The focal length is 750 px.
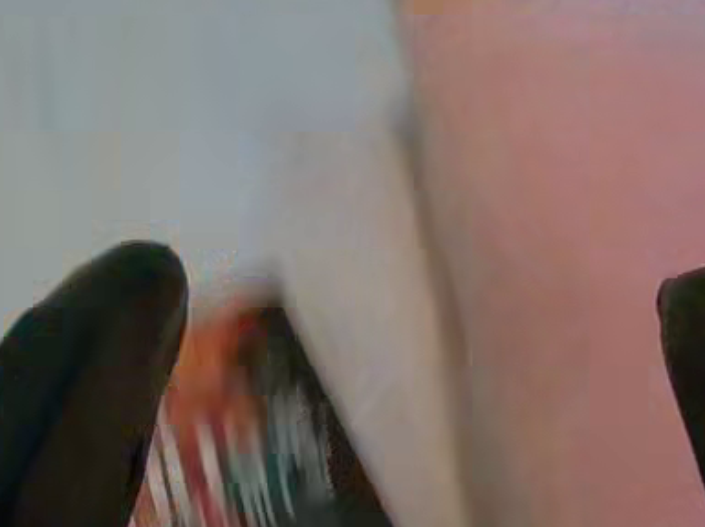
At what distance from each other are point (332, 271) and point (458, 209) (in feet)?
0.215

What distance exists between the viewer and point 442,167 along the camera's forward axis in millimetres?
370

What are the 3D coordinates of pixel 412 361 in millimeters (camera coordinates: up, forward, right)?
(-39, 303, 24)

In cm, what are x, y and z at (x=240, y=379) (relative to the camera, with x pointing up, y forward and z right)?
(-4.2, 27.3, -4.0)

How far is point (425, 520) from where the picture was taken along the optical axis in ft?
0.839

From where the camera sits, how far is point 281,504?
243 mm

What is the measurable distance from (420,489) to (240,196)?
16.8cm

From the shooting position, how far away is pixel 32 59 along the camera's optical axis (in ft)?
1.404

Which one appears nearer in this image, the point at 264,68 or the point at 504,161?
the point at 504,161

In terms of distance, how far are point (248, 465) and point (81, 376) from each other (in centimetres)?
18.7

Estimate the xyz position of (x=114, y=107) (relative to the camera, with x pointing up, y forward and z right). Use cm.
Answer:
(8.6, 40.6, -13.0)

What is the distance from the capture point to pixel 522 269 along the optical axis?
0.975ft

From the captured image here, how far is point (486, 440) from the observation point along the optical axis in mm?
276

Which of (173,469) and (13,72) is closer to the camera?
(173,469)

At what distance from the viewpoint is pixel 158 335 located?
94mm

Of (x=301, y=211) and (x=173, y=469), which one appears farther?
(x=301, y=211)

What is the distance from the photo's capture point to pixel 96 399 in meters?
0.073

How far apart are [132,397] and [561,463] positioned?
192mm

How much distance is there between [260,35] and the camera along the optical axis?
0.486 m

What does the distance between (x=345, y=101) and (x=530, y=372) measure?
0.228m

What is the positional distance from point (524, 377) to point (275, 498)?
98mm
